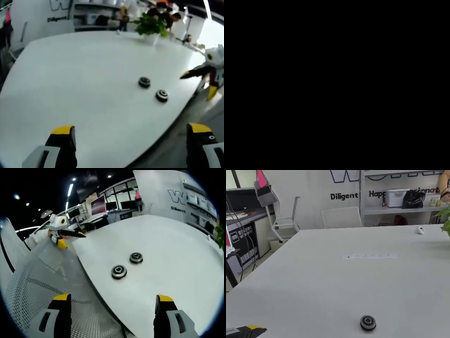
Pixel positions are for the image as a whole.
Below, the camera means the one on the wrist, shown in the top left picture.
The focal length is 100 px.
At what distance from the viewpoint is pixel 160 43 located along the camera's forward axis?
101.2 cm

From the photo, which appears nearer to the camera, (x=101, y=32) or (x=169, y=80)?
(x=169, y=80)

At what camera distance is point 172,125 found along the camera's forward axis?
215 mm

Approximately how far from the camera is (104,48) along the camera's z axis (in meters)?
0.589

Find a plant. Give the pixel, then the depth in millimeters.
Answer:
(151, 24), 712 millimeters

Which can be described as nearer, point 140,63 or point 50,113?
point 50,113

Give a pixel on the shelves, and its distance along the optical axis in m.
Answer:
(109, 9), 2.258 m

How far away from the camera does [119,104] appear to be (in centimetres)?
25.5

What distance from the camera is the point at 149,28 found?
0.739m

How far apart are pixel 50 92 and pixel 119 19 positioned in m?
3.080

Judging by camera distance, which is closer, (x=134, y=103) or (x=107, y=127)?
(x=107, y=127)

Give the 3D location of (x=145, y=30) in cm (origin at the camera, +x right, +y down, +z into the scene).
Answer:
(29.5, -49.7, 77.3)

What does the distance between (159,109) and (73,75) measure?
0.307m

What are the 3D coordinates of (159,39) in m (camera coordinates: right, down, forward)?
(0.708, -0.677, 1.253)

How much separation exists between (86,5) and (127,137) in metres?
2.838

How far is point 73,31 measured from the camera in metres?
1.213

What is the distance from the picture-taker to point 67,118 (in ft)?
0.674

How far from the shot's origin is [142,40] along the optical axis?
3.123 feet

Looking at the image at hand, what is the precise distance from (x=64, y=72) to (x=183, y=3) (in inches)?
209.85
